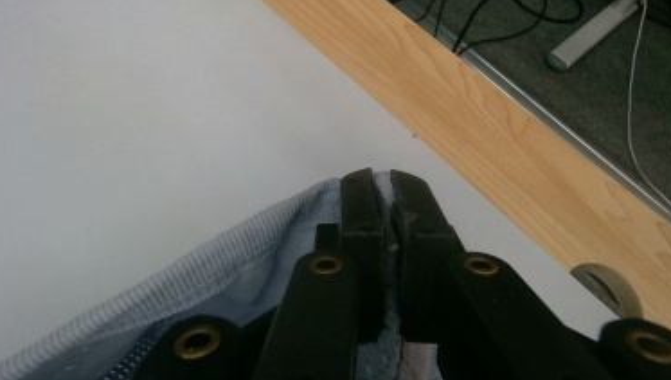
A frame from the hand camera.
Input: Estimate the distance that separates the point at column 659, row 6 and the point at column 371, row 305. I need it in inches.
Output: 73.3 in
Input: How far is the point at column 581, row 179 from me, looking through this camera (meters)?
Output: 0.275 m
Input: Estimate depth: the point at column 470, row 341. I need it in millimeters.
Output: 64 mm
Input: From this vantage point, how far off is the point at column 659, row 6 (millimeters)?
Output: 1369 mm
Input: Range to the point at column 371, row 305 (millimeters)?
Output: 82 mm
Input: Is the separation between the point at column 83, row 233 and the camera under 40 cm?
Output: Yes
